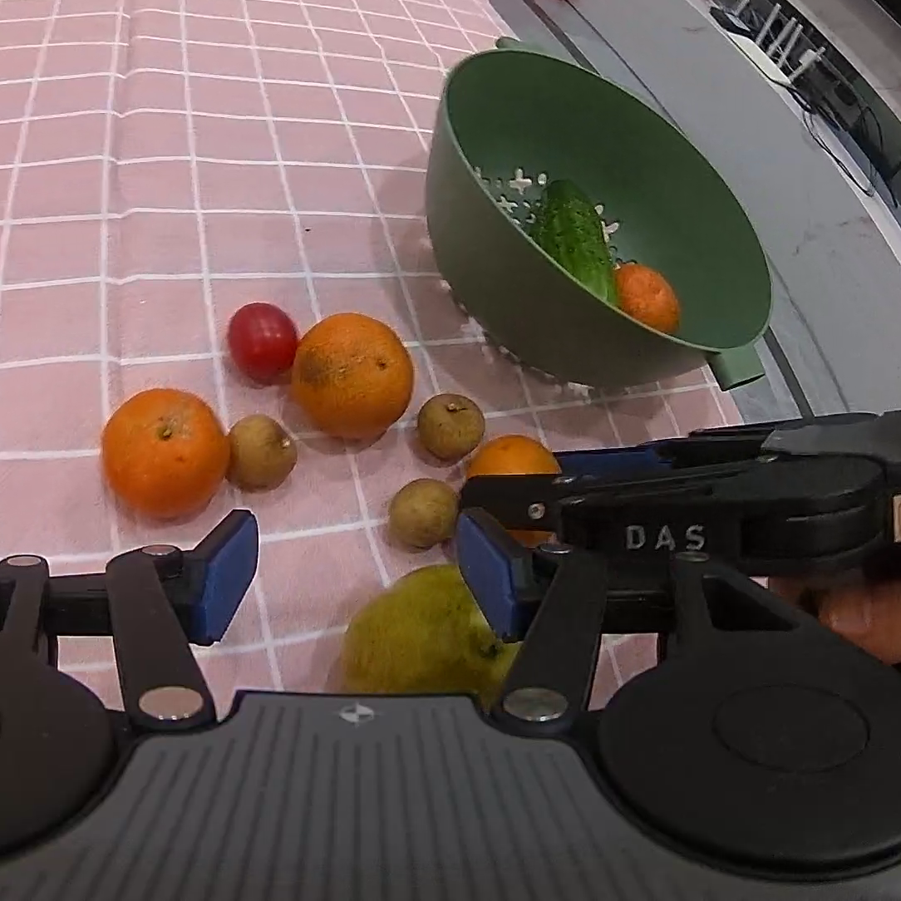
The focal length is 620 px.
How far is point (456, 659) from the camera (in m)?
0.153
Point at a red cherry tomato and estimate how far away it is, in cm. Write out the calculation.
Location: (262, 336)
Opposite edges: (237, 365), (287, 315)
Size in pixels = √((287 - 237)² + (365 - 315)²) = 71 px
True size ≈ 2.7 cm
Depth = focal length × true size / size in pixels = 620 × 2.7 / 71 = 23.6 cm
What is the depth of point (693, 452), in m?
0.208
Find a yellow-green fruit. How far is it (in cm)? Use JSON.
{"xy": [424, 636], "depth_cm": 15.9}
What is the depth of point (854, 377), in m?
1.100
